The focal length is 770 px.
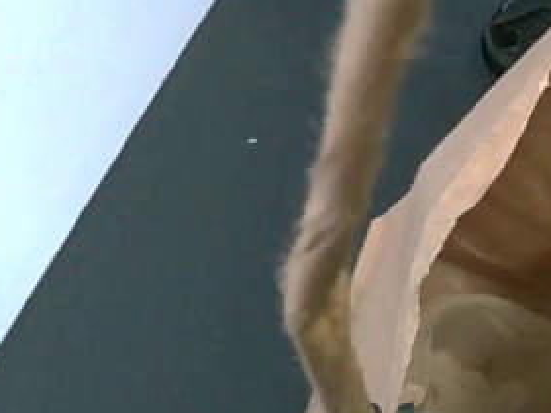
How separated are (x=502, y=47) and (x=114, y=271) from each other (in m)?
0.356

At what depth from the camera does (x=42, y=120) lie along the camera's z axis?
704 millimetres

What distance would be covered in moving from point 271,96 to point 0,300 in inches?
11.35

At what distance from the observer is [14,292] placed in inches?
27.56

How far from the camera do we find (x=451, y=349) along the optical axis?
0.319 m

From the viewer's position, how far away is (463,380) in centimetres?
31.6

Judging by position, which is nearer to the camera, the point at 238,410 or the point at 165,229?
the point at 238,410

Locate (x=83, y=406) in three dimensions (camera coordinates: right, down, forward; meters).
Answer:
(-0.136, 0.144, 0.581)

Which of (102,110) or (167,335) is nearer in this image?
(167,335)

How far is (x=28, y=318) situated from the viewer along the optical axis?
67.5cm

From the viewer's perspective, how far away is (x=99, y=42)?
2.420 feet

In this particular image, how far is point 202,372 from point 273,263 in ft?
0.294

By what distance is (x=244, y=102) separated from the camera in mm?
684

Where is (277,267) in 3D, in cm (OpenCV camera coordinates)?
(0.3, 4.3, 55.4)

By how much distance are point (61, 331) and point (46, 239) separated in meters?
0.108

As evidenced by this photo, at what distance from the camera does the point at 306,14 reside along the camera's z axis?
71.1 centimetres

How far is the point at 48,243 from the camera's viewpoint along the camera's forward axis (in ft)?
2.359

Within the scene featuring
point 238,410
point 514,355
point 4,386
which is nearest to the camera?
point 514,355

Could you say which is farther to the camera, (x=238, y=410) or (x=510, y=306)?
(x=238, y=410)

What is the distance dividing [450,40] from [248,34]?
22.7 centimetres

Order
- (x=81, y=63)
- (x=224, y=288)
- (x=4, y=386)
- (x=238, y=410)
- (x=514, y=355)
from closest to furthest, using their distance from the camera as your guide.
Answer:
(x=514, y=355)
(x=238, y=410)
(x=224, y=288)
(x=4, y=386)
(x=81, y=63)

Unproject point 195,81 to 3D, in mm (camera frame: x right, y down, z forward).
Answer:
(-74, -119, 744)

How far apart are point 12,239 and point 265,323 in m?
0.276
